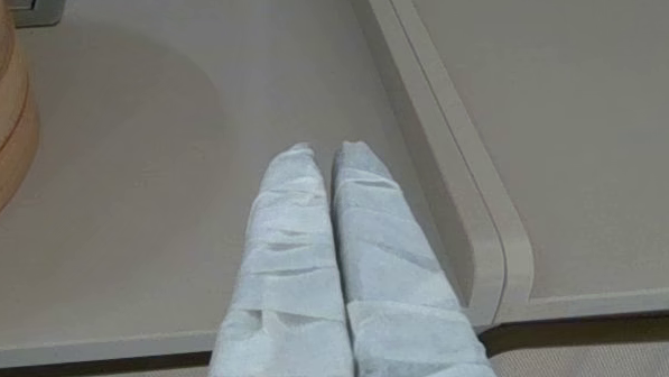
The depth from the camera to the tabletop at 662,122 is 45 cm.
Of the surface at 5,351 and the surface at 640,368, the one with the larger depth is the surface at 640,368.
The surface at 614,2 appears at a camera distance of 55 cm.
